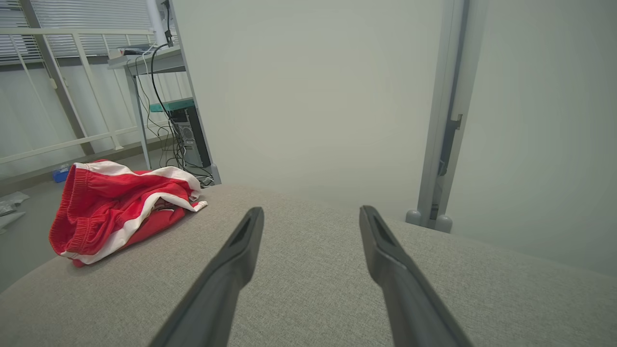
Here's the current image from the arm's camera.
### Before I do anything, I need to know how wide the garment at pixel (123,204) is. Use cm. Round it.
15 centimetres

